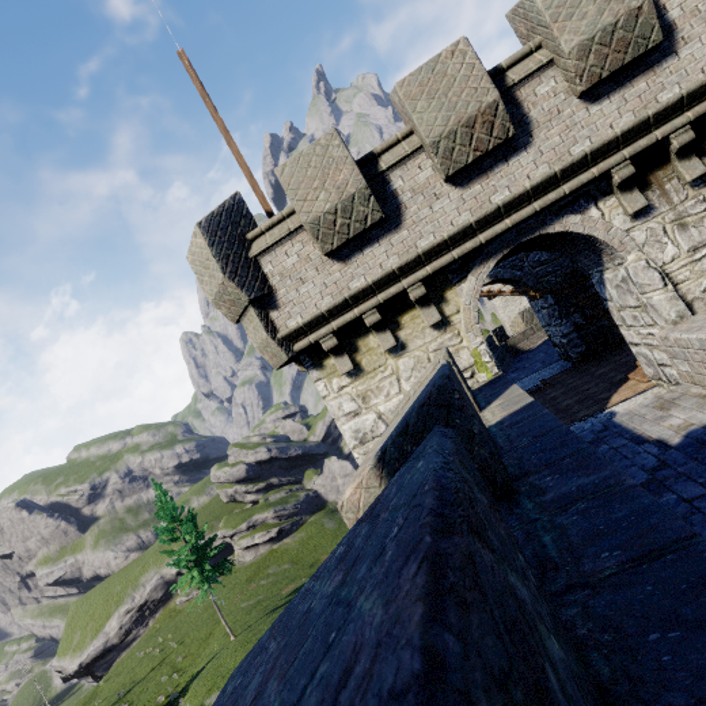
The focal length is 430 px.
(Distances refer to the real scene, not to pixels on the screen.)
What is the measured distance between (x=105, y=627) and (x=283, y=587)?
30179mm

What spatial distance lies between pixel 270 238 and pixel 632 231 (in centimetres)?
668

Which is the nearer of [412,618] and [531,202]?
[412,618]

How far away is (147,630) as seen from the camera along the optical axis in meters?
59.1

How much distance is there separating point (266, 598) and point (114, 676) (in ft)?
60.9

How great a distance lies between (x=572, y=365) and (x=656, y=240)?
8578 mm

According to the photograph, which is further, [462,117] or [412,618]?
[462,117]

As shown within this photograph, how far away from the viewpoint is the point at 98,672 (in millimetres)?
58997

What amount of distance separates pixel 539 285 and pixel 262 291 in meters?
10.1

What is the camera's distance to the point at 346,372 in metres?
8.87

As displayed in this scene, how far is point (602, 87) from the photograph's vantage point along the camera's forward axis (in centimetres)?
735

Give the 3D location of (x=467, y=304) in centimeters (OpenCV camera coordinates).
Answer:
(221, -93, 839)

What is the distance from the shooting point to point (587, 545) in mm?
2104

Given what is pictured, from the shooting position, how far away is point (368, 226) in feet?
26.4

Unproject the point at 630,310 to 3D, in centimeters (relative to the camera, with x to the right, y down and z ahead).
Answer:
(557, -86, 872)

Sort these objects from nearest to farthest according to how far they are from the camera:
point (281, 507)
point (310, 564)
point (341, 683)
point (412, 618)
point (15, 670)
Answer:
1. point (412, 618)
2. point (341, 683)
3. point (310, 564)
4. point (281, 507)
5. point (15, 670)

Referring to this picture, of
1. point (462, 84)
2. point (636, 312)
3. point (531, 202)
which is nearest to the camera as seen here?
point (462, 84)

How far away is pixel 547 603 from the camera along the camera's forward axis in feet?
4.26

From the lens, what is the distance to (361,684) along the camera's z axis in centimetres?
49

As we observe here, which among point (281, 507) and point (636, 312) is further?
point (281, 507)

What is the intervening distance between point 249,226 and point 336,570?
8.66 meters

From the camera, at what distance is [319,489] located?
232ft

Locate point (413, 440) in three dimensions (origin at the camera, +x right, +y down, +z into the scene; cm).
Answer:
(44, 64, 315)
